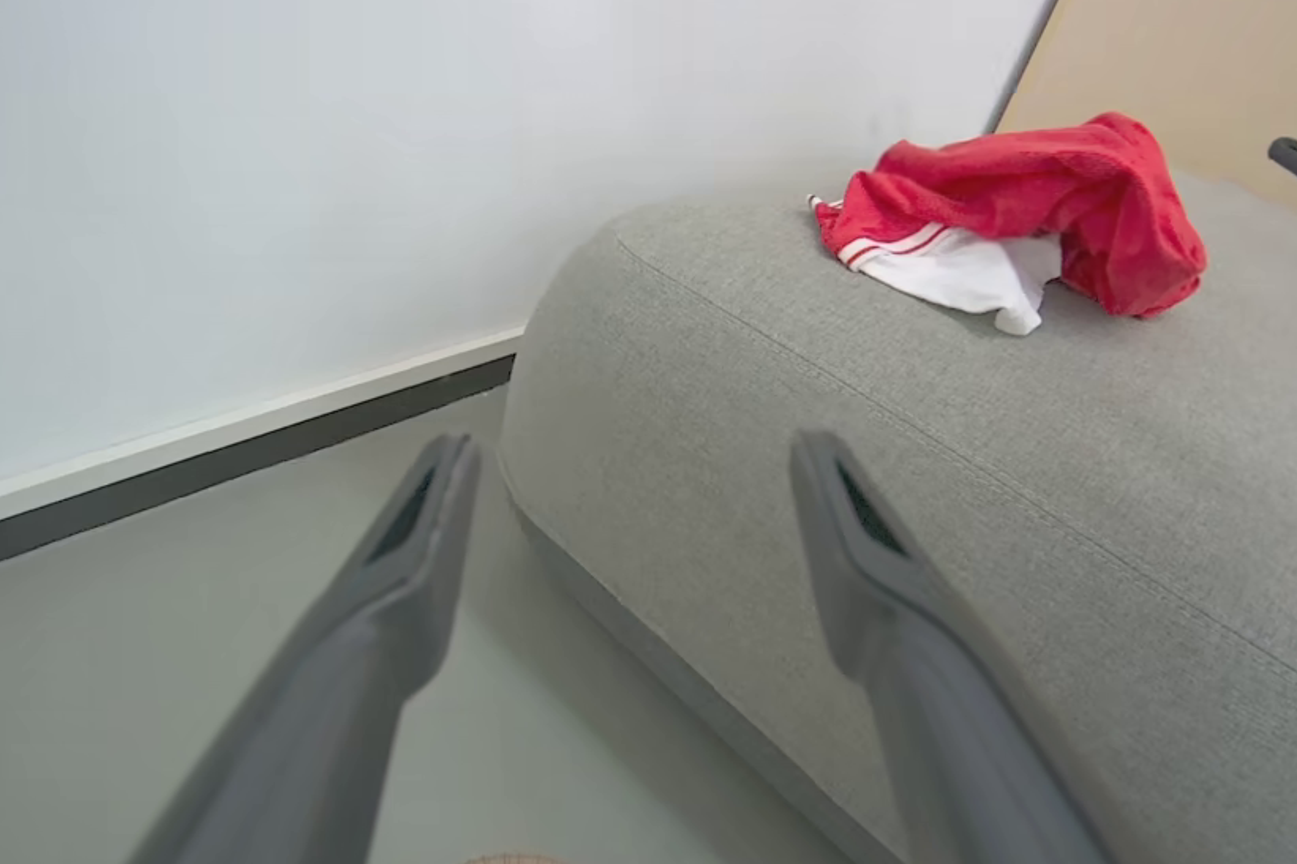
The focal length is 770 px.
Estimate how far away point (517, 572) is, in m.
0.679
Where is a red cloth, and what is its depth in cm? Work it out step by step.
Position in the image: (1073, 182)
Edge pixels: (877, 165), (1195, 230)
Apparent span = √((1195 − 877)² + (230 − 165)²) = 325 px
Actual span ≈ 19.5 cm
Depth = focal length × actual span ÷ apparent span = 770 × 19.5 ÷ 325 = 46.2 cm
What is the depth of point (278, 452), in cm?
70.9
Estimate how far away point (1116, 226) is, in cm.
42.0
